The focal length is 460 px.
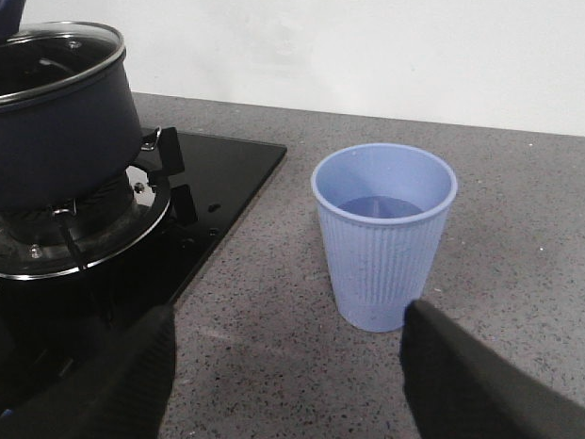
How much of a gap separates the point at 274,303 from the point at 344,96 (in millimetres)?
320

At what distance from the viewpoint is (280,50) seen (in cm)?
55.7

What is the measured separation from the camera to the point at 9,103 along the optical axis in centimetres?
27.5

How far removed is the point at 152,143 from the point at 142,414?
369 mm

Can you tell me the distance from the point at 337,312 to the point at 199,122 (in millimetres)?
348

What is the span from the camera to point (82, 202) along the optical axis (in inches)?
14.40

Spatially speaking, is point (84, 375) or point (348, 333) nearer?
point (84, 375)

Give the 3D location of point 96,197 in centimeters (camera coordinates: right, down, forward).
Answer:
(-15.9, -1.8, 37.7)

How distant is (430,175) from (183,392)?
0.665 ft

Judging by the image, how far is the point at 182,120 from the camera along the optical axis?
0.589 metres

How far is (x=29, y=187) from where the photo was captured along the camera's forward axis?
1.037 ft

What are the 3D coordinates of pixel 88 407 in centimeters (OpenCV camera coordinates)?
(-3.1, 2.8, 7.1)

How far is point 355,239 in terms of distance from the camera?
0.831ft

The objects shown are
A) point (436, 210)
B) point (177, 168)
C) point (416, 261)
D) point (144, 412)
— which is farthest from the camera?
point (177, 168)

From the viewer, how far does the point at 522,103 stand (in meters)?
0.498

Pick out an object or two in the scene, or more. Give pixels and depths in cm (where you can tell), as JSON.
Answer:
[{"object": "glass lid", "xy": [45, 51]}, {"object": "light blue ribbed cup", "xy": [384, 235], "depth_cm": 24.4}]

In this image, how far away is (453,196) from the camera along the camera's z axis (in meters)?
0.250

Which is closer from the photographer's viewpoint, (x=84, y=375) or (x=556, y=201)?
(x=84, y=375)
